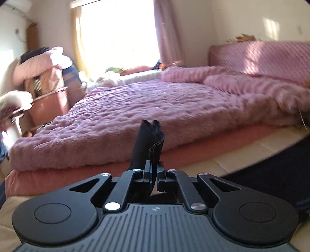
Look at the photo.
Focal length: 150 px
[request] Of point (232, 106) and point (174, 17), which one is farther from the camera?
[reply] Point (174, 17)
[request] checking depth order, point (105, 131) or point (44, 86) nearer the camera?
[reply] Point (105, 131)
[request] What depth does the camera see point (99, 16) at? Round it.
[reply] 172 cm
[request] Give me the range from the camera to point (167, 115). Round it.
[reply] 47 cm
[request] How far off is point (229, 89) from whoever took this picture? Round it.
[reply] 81 cm
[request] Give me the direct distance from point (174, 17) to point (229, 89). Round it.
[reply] 173 cm
